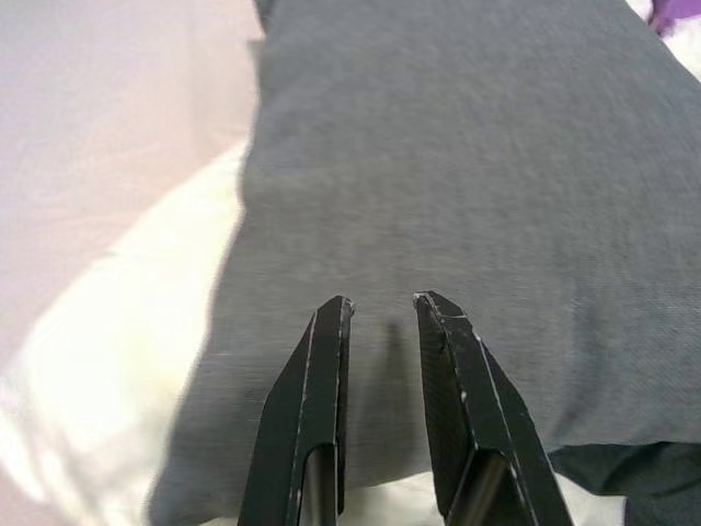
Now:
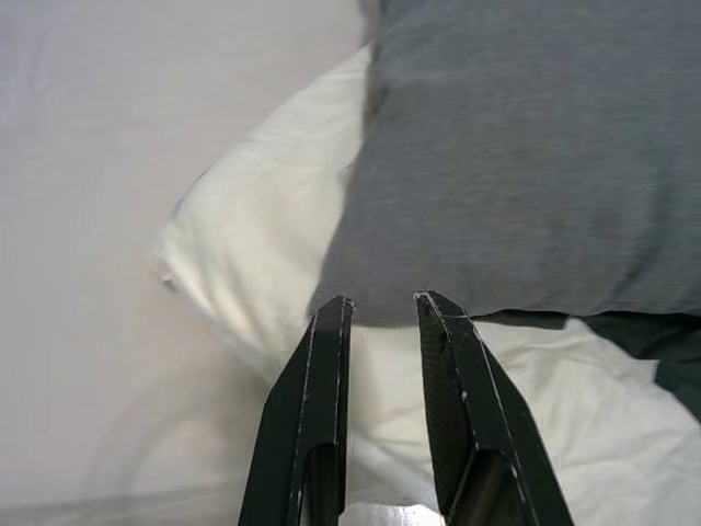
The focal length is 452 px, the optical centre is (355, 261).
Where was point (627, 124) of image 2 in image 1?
[531, 228]
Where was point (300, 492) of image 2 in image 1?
on the gripper
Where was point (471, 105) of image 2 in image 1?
[338, 216]
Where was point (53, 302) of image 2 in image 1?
out of view
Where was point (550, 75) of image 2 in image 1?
[432, 169]
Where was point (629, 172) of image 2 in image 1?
[542, 294]
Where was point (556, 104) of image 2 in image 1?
[442, 208]
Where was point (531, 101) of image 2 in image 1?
[411, 205]
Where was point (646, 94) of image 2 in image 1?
[550, 186]
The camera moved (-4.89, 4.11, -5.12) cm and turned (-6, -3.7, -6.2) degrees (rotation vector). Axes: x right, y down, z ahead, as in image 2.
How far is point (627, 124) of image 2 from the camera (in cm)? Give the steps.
In image 1: (531, 228)
Lens distortion: small
Corrected for the turn = (531, 228) rotated by (6, 3.7, 6.2) degrees = (573, 200)
Disparity in y = 200 − 124 = 76 px
Pixels from centre = 200 − 261 = -61 px
Depth = (focal length × move down − pixels from centre × move ahead) / disparity = (452 × 4.11 − (-61) × (-5.12)) / 76 = (1857.72 − 312.32) / 76 = 1545.4 / 76 = 20.3 cm
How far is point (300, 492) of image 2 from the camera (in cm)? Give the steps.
In image 1: it moves with the camera, so can't triangulate
Depth ≈ 6.2 cm
